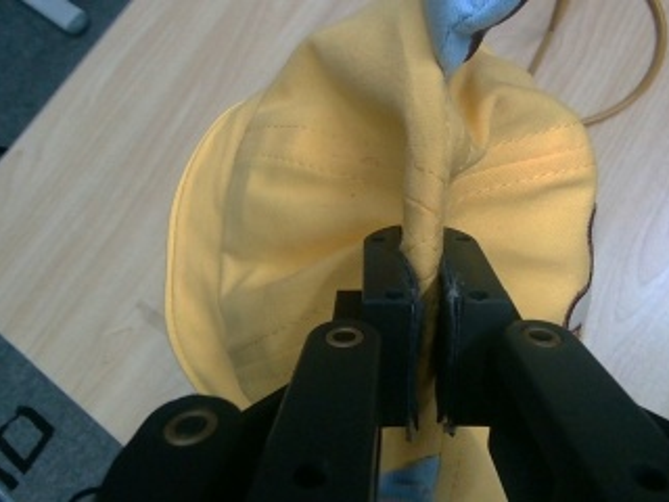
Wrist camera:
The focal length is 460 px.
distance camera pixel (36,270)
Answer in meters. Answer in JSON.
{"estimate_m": 0.38}

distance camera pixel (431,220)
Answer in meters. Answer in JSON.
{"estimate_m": 0.09}

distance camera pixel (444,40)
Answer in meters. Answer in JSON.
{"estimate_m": 0.10}

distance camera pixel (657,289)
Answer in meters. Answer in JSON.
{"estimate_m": 0.27}

